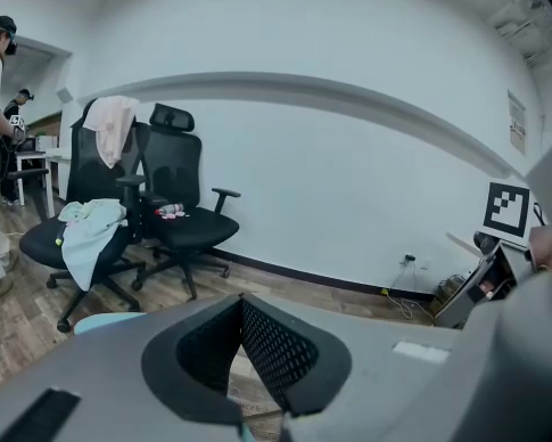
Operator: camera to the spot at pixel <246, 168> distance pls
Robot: 124 cm
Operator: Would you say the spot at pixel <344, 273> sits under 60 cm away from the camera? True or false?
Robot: False
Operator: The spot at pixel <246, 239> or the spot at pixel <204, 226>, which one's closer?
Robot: The spot at pixel <204, 226>
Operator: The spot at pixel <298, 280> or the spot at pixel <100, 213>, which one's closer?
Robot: The spot at pixel <100, 213>
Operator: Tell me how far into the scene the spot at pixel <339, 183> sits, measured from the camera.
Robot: 122 cm
